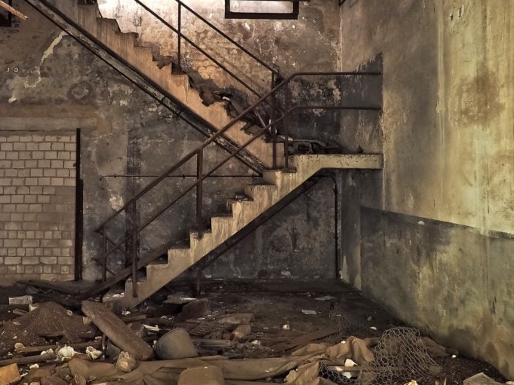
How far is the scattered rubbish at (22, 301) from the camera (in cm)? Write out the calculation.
Edges: (8, 300), (32, 300)
True size ≈ 33.3 cm
Size in the image = 32 - 8 = 24 px
Focal length ≈ 460 px
Distance from the camera = focal length * true size / size in the image = 460 * 33.3 / 24 = 638.2 cm
